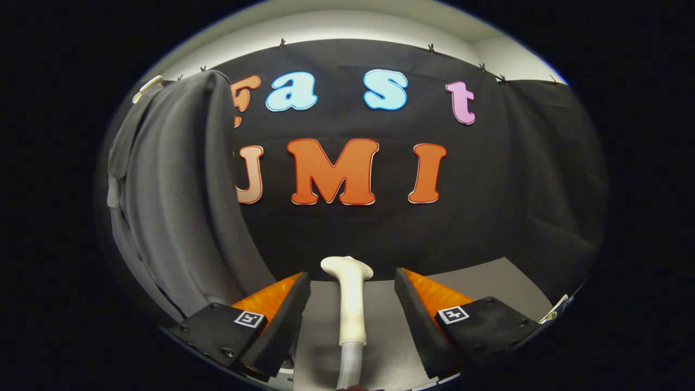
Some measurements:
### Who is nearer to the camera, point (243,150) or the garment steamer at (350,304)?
The garment steamer at (350,304).

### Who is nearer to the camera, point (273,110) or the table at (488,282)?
The table at (488,282).

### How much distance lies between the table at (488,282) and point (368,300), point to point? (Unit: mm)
Approximately 297 millimeters.

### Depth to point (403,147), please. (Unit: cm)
I'd estimate 75.9 centimeters.

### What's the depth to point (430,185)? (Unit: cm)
About 83.0 centimeters.

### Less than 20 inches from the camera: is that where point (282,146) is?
No.

